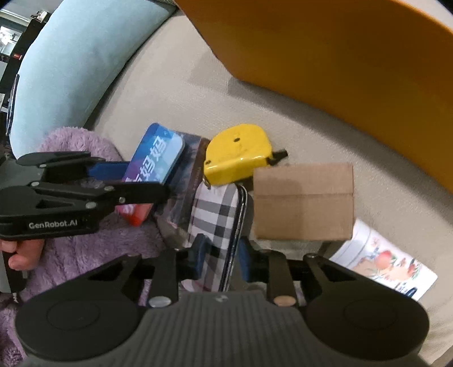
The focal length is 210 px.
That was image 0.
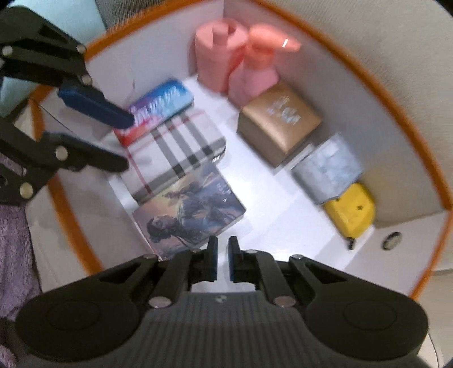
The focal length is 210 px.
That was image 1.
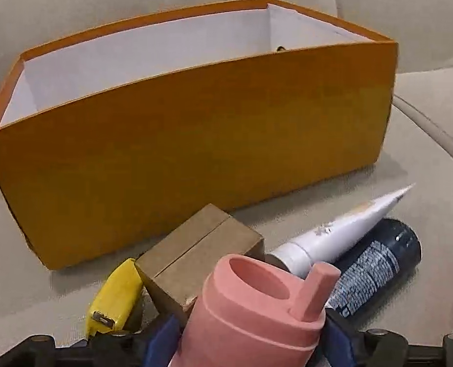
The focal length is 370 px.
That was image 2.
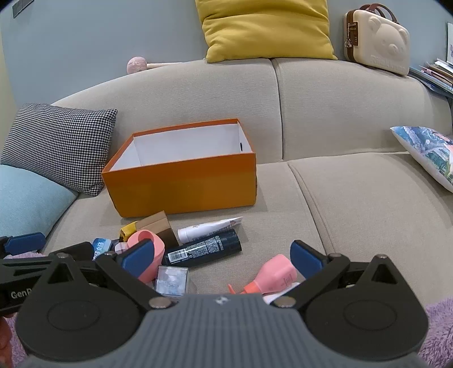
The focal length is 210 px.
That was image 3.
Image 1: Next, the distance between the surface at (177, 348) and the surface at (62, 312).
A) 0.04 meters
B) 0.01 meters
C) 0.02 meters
A
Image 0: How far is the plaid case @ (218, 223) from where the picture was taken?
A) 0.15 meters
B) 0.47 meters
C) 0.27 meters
A
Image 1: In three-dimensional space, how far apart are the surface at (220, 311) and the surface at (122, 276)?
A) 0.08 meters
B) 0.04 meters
B
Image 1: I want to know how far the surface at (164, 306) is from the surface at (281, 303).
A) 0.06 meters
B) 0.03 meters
B
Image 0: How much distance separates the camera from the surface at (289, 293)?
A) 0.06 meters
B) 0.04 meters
A
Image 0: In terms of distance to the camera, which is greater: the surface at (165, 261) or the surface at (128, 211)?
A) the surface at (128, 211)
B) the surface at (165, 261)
A
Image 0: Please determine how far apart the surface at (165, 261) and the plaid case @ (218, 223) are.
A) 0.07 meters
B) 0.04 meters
A
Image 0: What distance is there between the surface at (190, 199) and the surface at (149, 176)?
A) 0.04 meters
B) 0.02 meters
A
